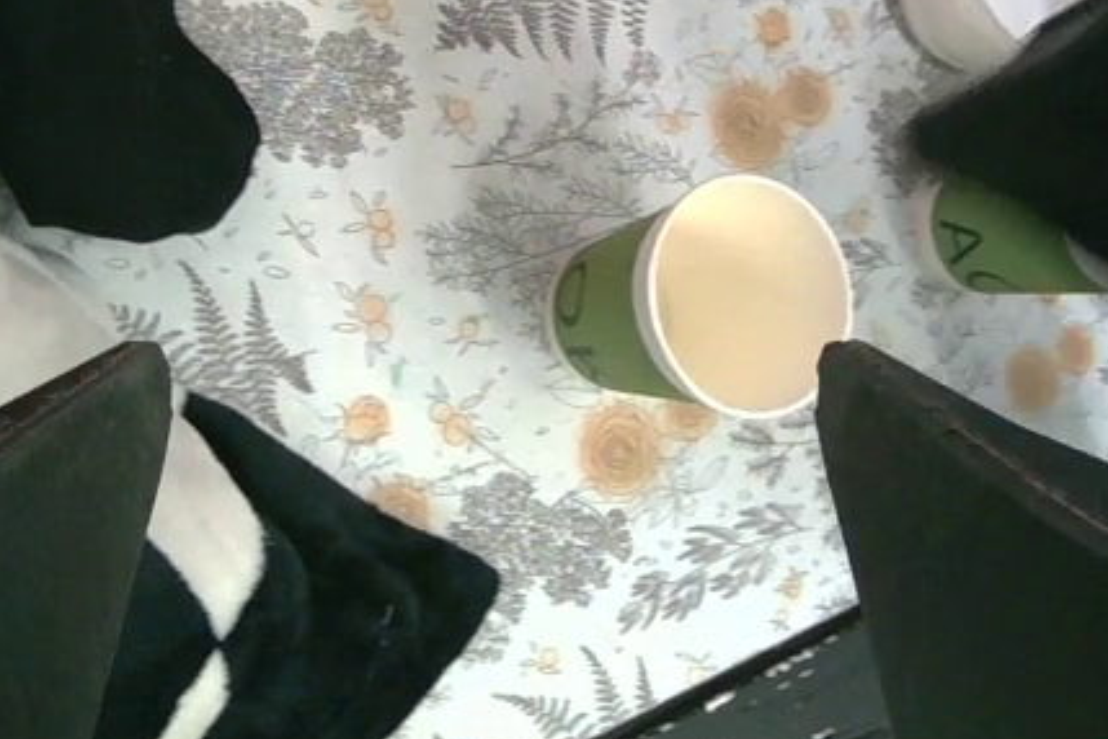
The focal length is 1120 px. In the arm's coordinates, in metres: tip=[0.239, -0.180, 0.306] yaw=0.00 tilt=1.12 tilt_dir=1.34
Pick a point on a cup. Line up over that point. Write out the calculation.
Cup: at (703, 301)
Going straight down, the gripper lands at: (162, 403)
Offset right in the image ≈ 0.188 m
Offset up in the image ≈ 0.040 m
Image right, in the arm's axes = (cos(yaw), sin(yaw)) = (cos(0.00), sin(0.00)) = (1.000, 0.000)
Image up, in the arm's axes = (-sin(yaw), cos(yaw)) = (0.000, 1.000)
Move = offset right × image right + offset up × image up = 0.188 × (1.000, 0.000) + 0.040 × (0.000, 1.000) = (0.188, 0.040) m
New position = tip + move = (0.239, -0.180) + (0.188, 0.040) = (0.427, -0.140) m
Distance to move = √(0.188² + 0.040²) = 0.192 m
Lined up before the move (within 0.02 m)? 0.192 ≥ 0.02, so no
